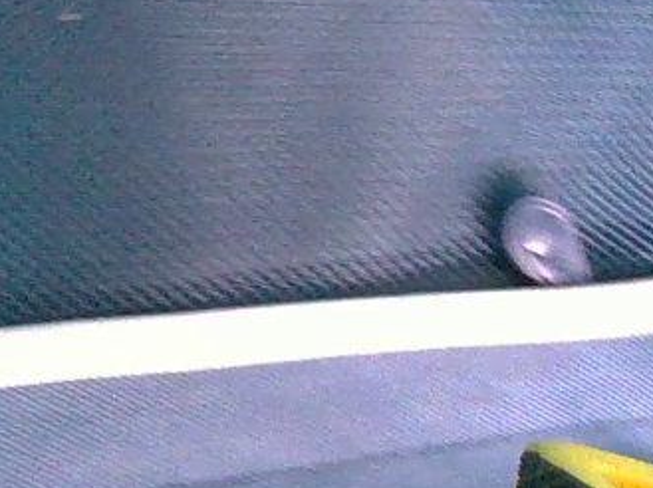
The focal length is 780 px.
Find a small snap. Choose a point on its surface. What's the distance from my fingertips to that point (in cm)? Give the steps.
Where the fingertips would meet: pixel (230, 478), depth ~ 9.3 cm
Small snap: pixel (544, 241), depth ~ 14.2 cm
Forward = object depth - fingertip depth = 14.2 - 9.3 = 4.9 cm
Right of the fingertips ~ 5.9 cm
Down from the fingertips ~ -2.6 cm
Total distance = sqrt(forward**2 + right**2 + down**2) = sqrt(4.9**2 + 5.9**2 + (-2.6)**2) = 8.1 cm
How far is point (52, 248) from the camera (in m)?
0.123
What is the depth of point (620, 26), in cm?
14.5
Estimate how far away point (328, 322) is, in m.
0.133
